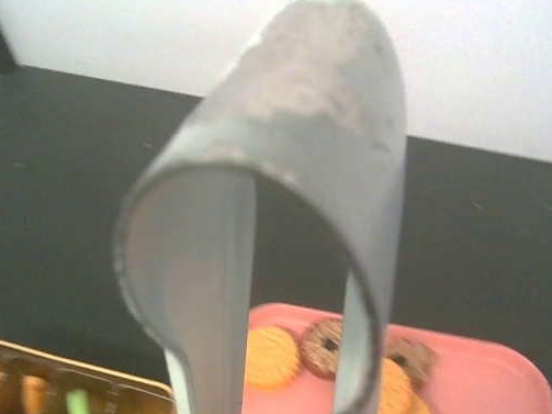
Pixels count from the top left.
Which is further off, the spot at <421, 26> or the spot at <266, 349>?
The spot at <421, 26>.

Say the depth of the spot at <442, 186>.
18.8 inches.

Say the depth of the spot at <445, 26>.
18.4 inches.

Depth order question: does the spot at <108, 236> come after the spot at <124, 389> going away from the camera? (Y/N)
Y.

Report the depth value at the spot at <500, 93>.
19.2 inches.

